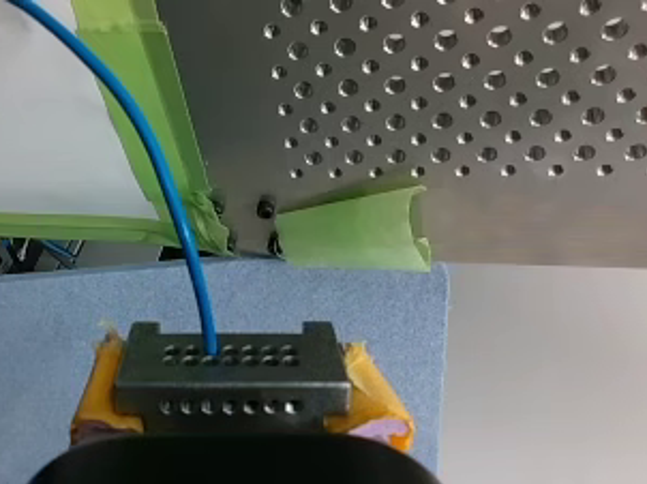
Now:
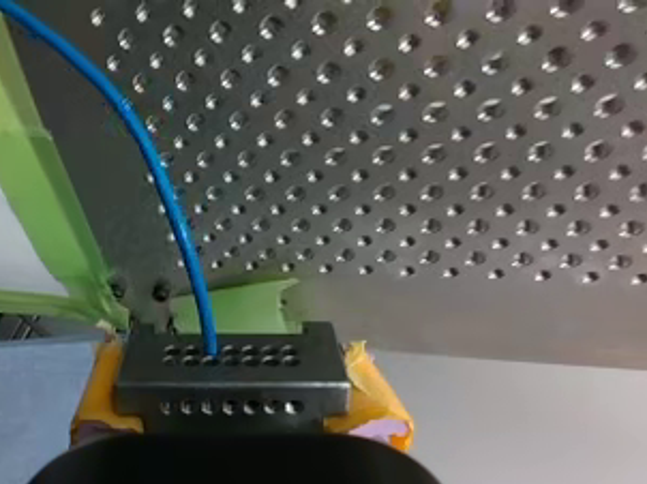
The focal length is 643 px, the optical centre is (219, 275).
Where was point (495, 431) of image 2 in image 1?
[565, 358]
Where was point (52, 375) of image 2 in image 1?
[139, 304]
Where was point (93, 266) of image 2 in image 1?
[193, 182]
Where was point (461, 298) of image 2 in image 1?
[614, 198]
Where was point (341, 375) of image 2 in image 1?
on the gripper
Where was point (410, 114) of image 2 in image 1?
out of view
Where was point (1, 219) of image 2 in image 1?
[96, 133]
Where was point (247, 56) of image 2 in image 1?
out of view
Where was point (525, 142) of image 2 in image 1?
out of view
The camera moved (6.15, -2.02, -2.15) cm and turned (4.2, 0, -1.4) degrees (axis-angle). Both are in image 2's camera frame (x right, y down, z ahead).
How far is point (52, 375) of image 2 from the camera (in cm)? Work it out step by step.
In image 1: (139, 304)
Lens distortion: small
With the camera's turn undone = (139, 304) rotated by (-4.2, 0, 1.4) degrees = (137, 349)
Parallax in x = 137 - 52 = 85 px
Pixels from centre = 137 - 219 = -82 px
Depth = (focal length * move right - pixels from centre * move ahead) / parallax = (643 * 6.15 - (-82) * (-2.15)) / 85 = (3954.45 - 176.3) / 85 = 3778.15 / 85 = 44.4 cm
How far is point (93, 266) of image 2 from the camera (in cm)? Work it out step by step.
In image 1: (193, 182)
Lens distortion: small
With the camera's turn undone = (193, 182) rotated by (-4.2, 0, 1.4) degrees = (195, 229)
Parallax in x = 195 - 93 = 102 px
Pixels from centre = 195 - 219 = -24 px
Depth = (focal length * move right - pixels from centre * move ahead) / parallax = (643 * 6.15 - (-24) * (-2.15)) / 102 = (3954.45 - 51.6) / 102 = 3902.85 / 102 = 38.3 cm
